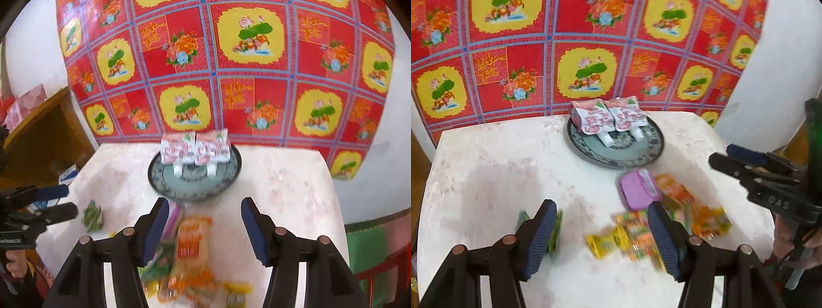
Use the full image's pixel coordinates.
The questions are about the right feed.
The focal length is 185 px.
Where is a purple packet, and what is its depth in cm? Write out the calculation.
Location: (638, 192)
Opposite edges: (622, 197), (655, 181)
Span in pixels = sqrt((655 - 622)^2 + (197 - 181)^2) = 37 px
Actual span ≈ 5.1 cm
Distance from the camera = focal length * actual span / span in pixels = 185 * 5.1 / 37 = 25.5 cm
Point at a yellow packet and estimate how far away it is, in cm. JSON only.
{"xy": [605, 242], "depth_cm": 20.0}
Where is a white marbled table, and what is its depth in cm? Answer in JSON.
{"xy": [502, 176], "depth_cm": 24.1}
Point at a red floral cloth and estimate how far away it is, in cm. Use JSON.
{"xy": [578, 25], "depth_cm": 24.8}
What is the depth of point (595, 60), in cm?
31.0
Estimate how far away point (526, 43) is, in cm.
24.4
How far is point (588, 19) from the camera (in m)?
0.244
